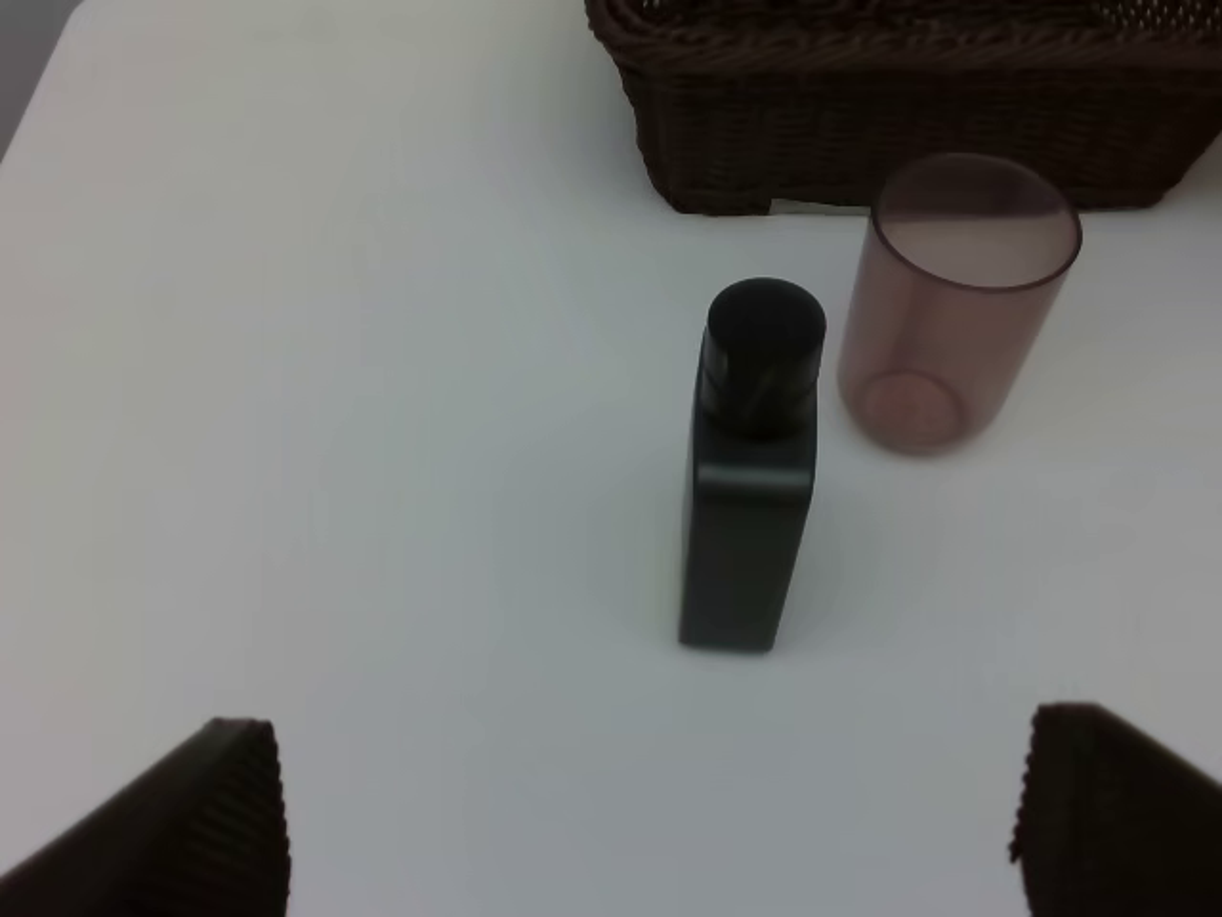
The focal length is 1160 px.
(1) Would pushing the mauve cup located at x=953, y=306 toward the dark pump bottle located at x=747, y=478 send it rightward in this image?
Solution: no
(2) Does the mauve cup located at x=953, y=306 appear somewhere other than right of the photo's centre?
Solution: no
